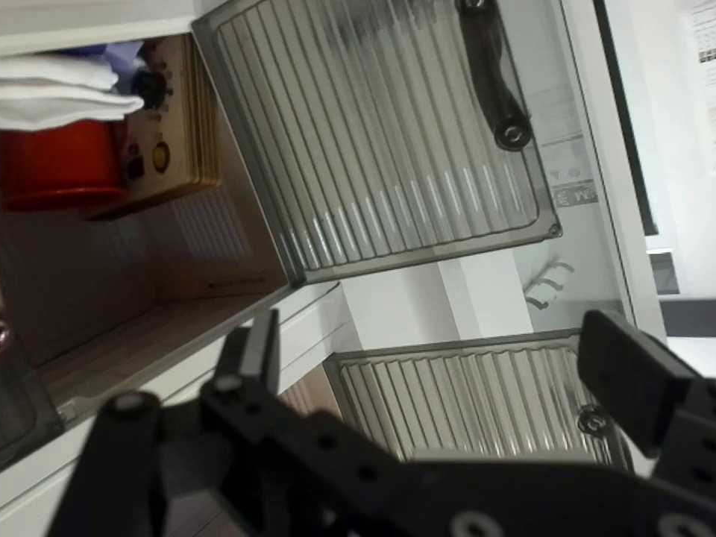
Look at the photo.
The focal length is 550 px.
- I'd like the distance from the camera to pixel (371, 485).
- 8.3 centimeters.
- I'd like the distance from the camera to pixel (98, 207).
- 45.1 centimeters.
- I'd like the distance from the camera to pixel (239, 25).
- 35.7 centimeters.
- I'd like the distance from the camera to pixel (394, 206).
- 36.1 centimeters.
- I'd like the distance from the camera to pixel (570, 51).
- 139.4 centimeters.
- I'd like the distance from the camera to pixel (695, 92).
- 296.8 centimeters.
